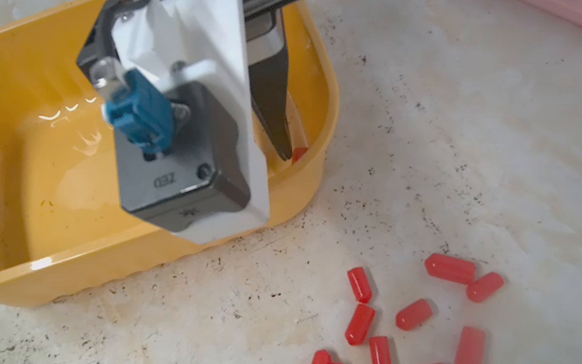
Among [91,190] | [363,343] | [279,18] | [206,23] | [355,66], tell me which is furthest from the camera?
[355,66]

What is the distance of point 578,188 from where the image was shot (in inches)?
9.38

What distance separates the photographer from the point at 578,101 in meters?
0.262

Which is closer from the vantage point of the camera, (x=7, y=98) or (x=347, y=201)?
(x=347, y=201)

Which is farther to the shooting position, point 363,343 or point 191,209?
point 363,343

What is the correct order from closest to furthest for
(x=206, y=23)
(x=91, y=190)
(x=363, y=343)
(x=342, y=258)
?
(x=206, y=23) < (x=363, y=343) < (x=342, y=258) < (x=91, y=190)

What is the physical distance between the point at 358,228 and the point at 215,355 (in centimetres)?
10.5

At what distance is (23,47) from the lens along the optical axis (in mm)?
264

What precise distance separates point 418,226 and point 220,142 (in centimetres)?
15.6

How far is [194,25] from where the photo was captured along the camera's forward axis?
5.83 inches

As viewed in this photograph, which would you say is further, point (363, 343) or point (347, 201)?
point (347, 201)

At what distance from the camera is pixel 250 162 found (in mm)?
129

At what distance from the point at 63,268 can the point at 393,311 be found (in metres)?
0.172

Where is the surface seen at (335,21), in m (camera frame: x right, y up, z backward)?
(0.032, 0.109, -0.312)

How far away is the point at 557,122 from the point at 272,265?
0.190 meters

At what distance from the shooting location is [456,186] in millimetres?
247

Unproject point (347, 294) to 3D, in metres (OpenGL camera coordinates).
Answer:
(0.031, -0.059, -0.228)

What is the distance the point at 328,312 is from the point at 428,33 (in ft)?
0.634

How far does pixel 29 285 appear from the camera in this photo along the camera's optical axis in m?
0.209

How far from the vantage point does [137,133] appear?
10.8cm

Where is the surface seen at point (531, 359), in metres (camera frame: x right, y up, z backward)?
(0.118, -0.082, -0.204)

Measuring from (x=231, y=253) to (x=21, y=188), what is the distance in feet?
0.516

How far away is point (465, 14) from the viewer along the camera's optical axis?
0.301 metres
